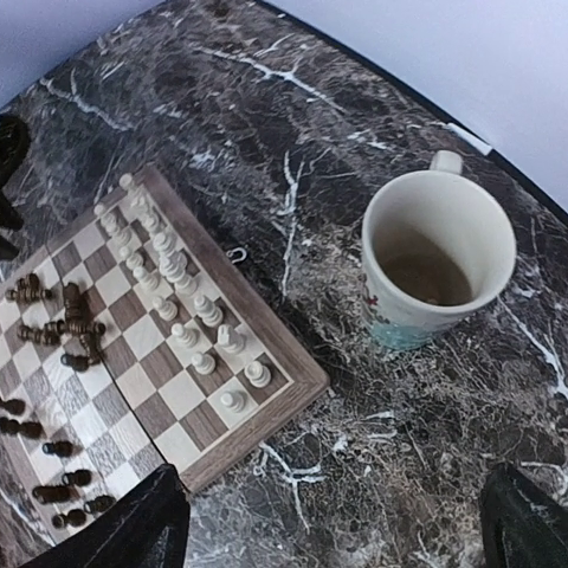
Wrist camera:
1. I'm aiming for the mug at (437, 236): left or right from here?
right
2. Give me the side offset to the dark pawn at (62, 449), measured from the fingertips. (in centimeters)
22.7 centimeters left
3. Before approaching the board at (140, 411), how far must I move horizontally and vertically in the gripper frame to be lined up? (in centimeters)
15.7 centimeters left, 13.1 centimeters down
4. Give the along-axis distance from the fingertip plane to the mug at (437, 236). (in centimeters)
about 21.2 centimeters
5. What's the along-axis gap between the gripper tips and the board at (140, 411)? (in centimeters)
about 15.7 centimeters
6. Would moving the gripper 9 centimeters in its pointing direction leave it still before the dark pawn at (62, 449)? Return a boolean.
true
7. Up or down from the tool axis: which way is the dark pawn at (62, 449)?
down
